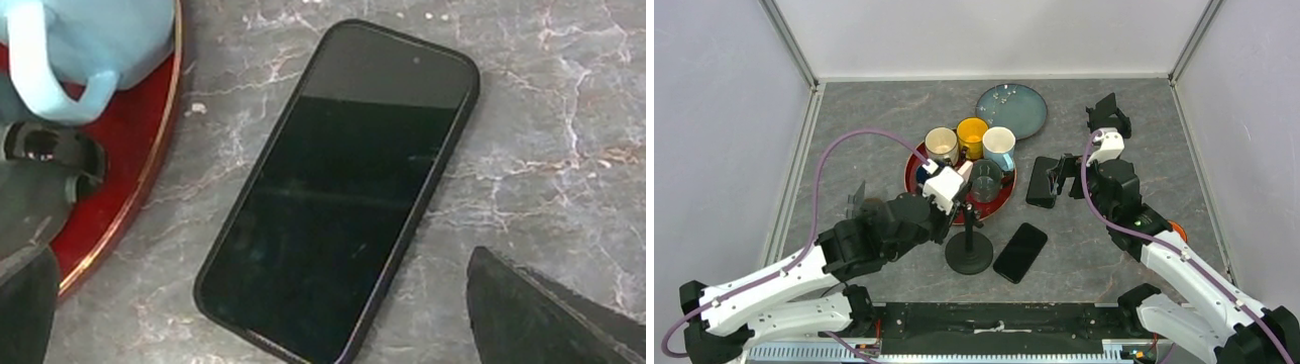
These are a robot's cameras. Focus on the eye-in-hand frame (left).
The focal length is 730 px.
**Need the left-right offset of the black phone at (339, 191) wrt the fingertips.
(A) right 3.2 cm (B) left 3.2 cm**
A

**What's the distance to the black phone at (339, 191) from the camera position?
(A) 66.5 cm (B) 141.8 cm (C) 31.2 cm**
C

